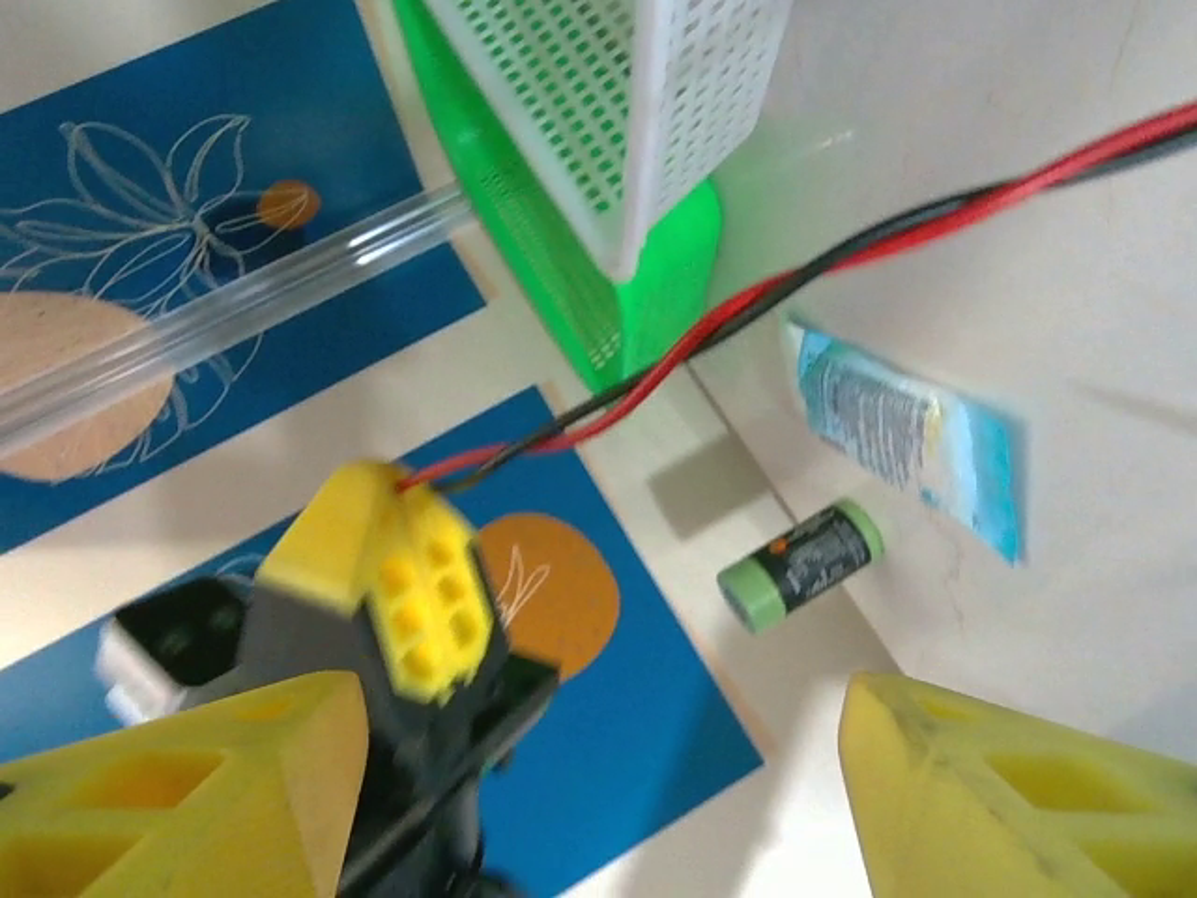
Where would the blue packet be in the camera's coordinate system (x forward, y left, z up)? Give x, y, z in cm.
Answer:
(36.9, -17.3, 0.2)
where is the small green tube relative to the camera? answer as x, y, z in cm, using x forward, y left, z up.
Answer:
(50.0, -16.2, -6.4)
